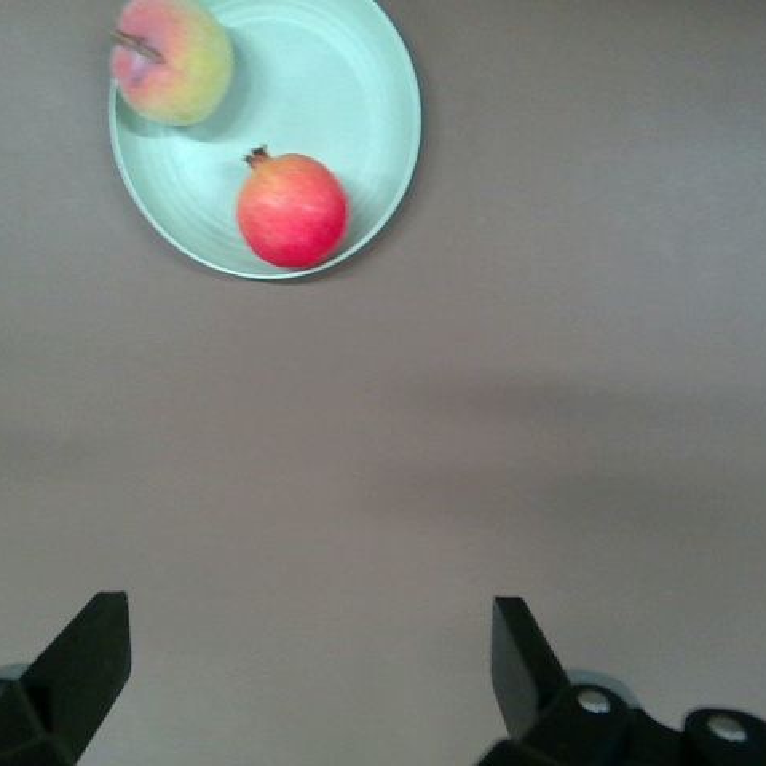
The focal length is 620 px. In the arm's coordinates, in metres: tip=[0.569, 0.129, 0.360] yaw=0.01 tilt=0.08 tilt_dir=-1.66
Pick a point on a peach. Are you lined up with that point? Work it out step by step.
Peach: pixel (173, 48)
Going straight down, the gripper lands at: (342, 374)
Error right in the image ≈ -0.106 m
Error up in the image ≈ 0.230 m
Image right, in the arm's axes = (cos(yaw), sin(yaw)) = (cos(0.01), sin(0.01)) = (1.000, 0.010)
Image up, in the arm's axes = (-sin(yaw), cos(yaw)) = (-0.010, 1.000)
Move = error right × image right + error up × image up = -0.106 × (1.000, 0.010) + 0.230 × (-0.010, 1.000) = (-0.108, 0.229) m
Goal = tip + move = (0.569, 0.129) + (-0.108, 0.229) = (0.461, 0.358) m
Length of the move = √((-0.108)² + 0.229²) = 0.253 m
Lined up (within 0.02 m)? 0.253 ≥ 0.02, so no
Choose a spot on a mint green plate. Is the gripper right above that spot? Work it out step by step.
Mint green plate: pixel (326, 88)
Going straight down, the gripper lands at: (342, 374)
Error right in the image ≈ -0.010 m
Error up in the image ≈ 0.223 m
Image right, in the arm's axes = (cos(yaw), sin(yaw)) = (cos(0.01), sin(0.01)) = (1.000, 0.010)
Image up, in the arm's axes = (-sin(yaw), cos(yaw)) = (-0.010, 1.000)
Move = error right × image right + error up × image up = -0.010 × (1.000, 0.010) + 0.223 × (-0.010, 1.000) = (-0.012, 0.223) m
Goal = tip + move = (0.569, 0.129) + (-0.012, 0.223) = (0.557, 0.352) m
Length of the move = √((-0.012)² + 0.223²) = 0.223 m
Lined up (within 0.02 m)? 0.223 ≥ 0.02, so no
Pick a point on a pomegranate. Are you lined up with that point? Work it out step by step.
Pomegranate: pixel (291, 203)
Going straight down, the gripper lands at: (342, 374)
Error right in the image ≈ -0.033 m
Error up in the image ≈ 0.132 m
Image right, in the arm's axes = (cos(yaw), sin(yaw)) = (cos(0.01), sin(0.01)) = (1.000, 0.010)
Image up, in the arm's axes = (-sin(yaw), cos(yaw)) = (-0.010, 1.000)
Move = error right × image right + error up × image up = -0.033 × (1.000, 0.010) + 0.132 × (-0.010, 1.000) = (-0.034, 0.132) m
Goal = tip + move = (0.569, 0.129) + (-0.034, 0.132) = (0.535, 0.261) m
Length of the move = √((-0.034)² + 0.132²) = 0.136 m
Lined up (within 0.02 m)? 0.136 ≥ 0.02, so no
